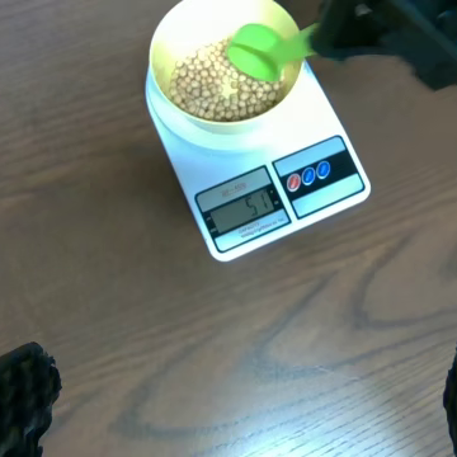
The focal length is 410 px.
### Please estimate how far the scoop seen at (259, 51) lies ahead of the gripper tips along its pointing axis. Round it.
24 centimeters

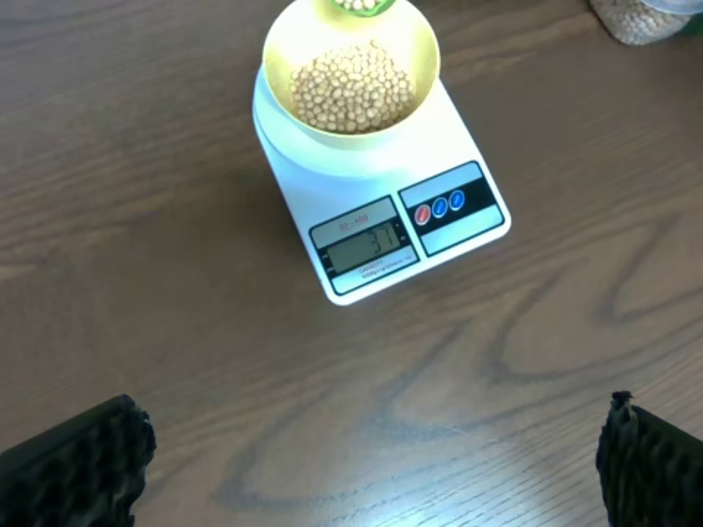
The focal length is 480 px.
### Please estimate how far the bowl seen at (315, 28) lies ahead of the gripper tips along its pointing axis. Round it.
31 centimeters

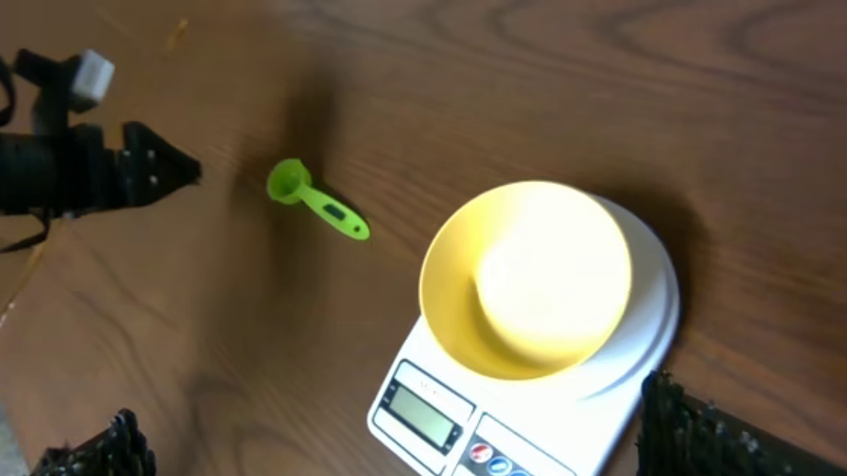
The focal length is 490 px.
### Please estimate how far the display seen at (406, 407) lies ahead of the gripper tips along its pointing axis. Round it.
21 centimeters

